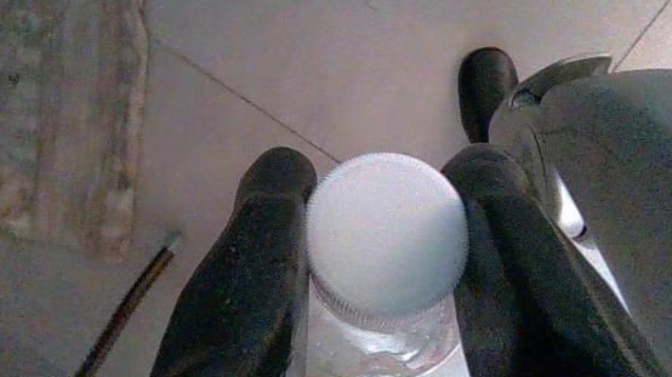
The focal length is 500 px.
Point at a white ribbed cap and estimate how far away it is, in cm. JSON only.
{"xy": [385, 222], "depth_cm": 8.1}
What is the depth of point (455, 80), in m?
0.602
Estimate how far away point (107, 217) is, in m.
0.722
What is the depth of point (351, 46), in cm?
61.5
